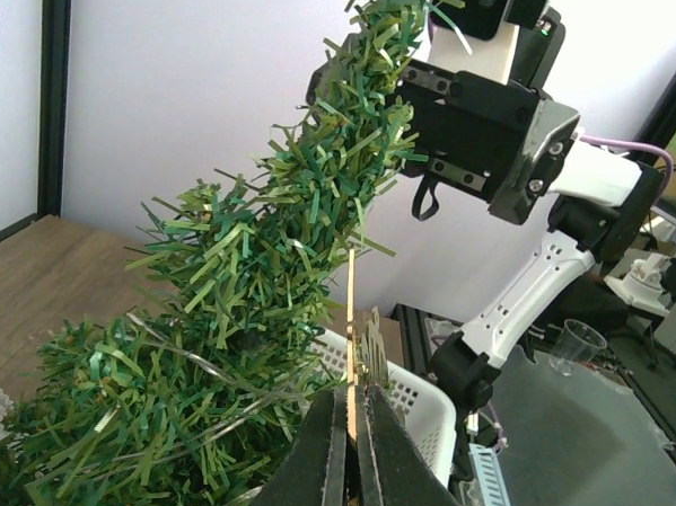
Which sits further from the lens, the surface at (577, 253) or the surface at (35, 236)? the surface at (35, 236)
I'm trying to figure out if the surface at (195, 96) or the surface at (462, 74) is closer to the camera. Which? The surface at (462, 74) is closest.
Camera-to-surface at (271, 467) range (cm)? I'd say 17.8 cm.
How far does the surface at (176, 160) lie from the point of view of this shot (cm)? About 84.2 cm.
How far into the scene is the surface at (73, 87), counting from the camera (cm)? I'd estimate 79.6 cm.
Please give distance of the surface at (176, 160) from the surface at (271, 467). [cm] Best guess: 76.6 cm.
